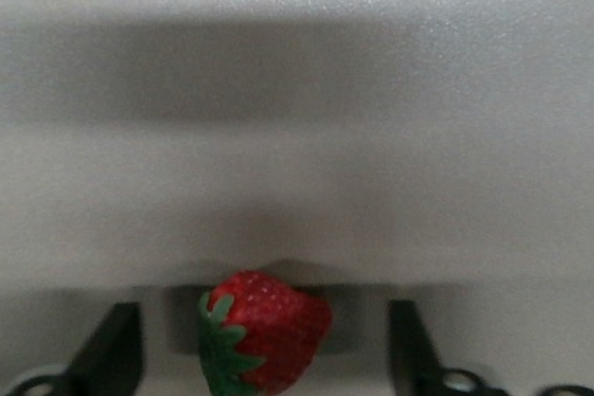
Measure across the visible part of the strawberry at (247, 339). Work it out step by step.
Physical span ≈ 3.0 cm
Opposite edges: (201, 318), (307, 367)
Span in pixels = sqrt((307 - 201)^2 + (367 - 318)^2) = 117 px
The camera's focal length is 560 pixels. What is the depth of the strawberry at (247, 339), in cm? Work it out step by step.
Depth = focal length * physical span / span in pixels = 560 * 3.0 / 117 = 14.4 cm
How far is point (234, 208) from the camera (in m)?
0.154
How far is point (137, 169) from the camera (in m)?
0.152
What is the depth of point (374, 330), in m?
0.159
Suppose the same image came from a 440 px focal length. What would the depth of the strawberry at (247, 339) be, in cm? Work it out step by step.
Depth = focal length * physical span / span in pixels = 440 * 3.0 / 117 = 11.3 cm
